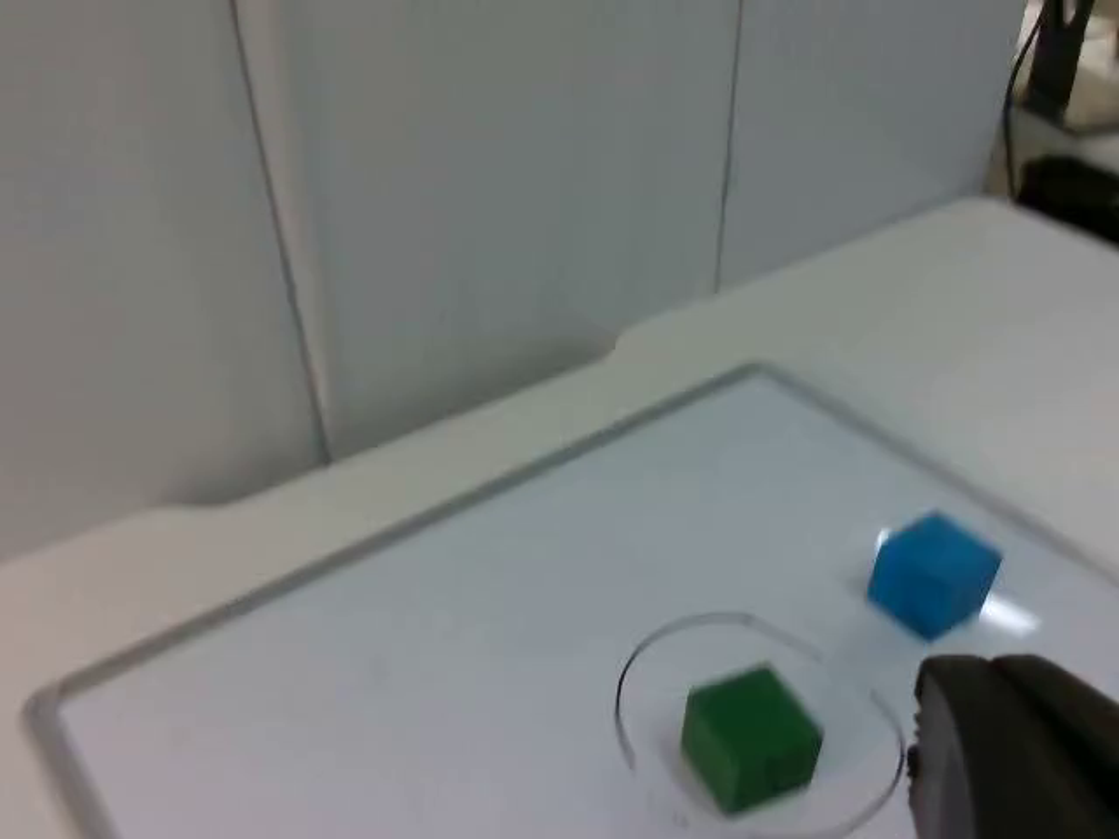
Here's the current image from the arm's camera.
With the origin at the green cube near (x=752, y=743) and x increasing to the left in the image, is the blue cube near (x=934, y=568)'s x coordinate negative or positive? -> Negative.
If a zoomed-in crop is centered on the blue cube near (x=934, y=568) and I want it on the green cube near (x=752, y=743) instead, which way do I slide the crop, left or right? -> Left.
